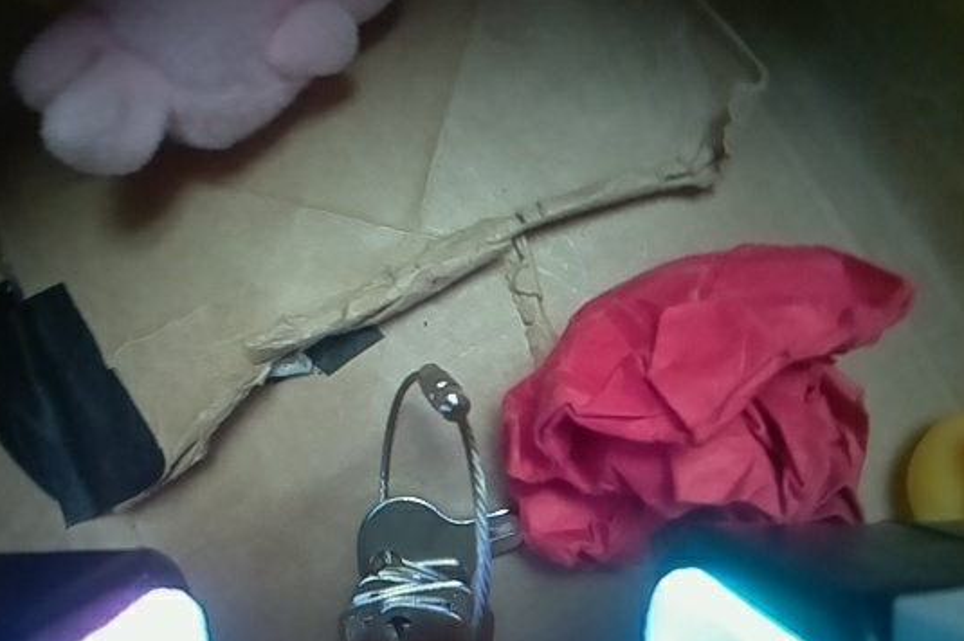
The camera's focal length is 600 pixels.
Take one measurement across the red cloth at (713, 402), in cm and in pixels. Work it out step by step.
Physical span ≈ 3.4 cm
Opposite edges: (688, 258), (732, 510)
Apparent span = √((732 - 688)² + (510 - 258)²) = 256 px
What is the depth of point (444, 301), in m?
0.11
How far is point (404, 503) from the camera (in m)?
0.11
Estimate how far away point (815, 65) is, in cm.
10.6
